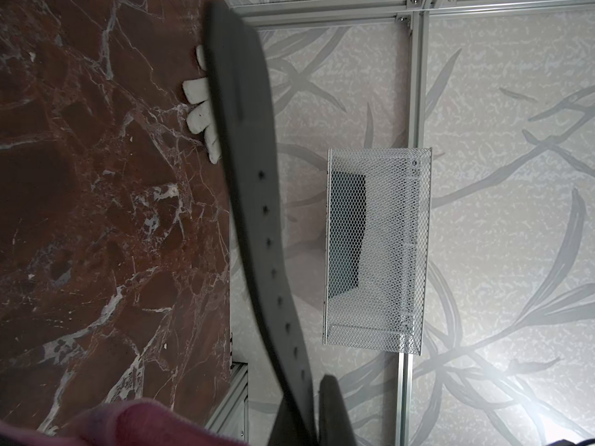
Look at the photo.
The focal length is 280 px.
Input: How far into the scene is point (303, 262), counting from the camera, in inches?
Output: 25.3in
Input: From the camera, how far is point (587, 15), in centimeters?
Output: 50.1cm
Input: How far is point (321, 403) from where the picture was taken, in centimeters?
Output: 7.7cm
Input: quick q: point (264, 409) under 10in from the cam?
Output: No
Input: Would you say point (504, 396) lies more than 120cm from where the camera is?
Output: No
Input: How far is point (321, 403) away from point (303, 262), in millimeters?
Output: 566mm
